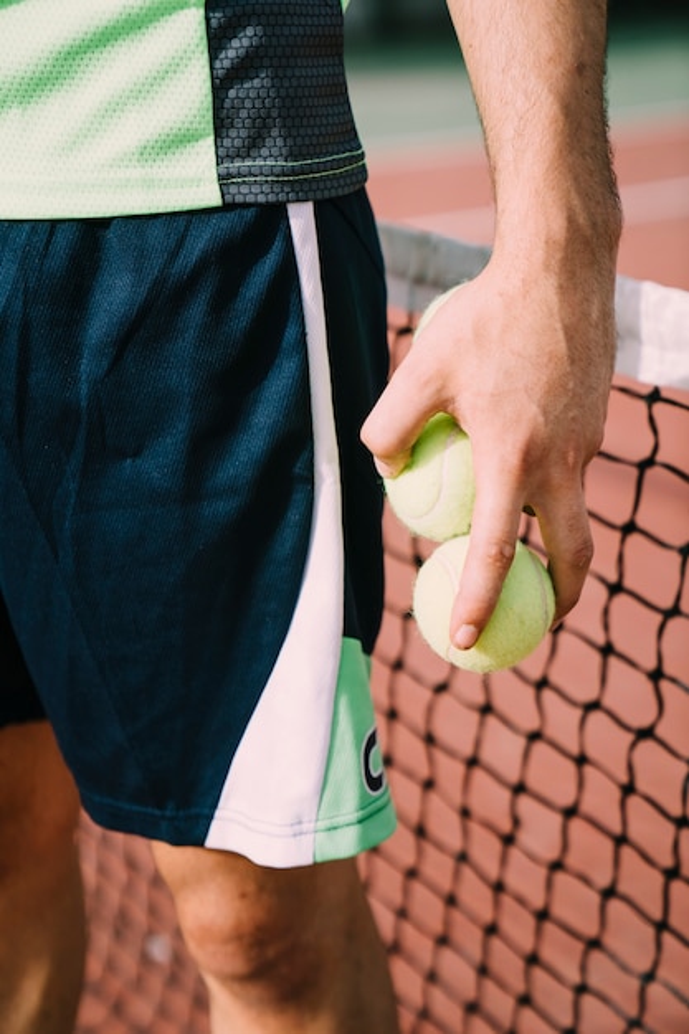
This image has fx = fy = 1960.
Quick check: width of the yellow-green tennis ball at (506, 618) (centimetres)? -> Approximately 6.7 cm.
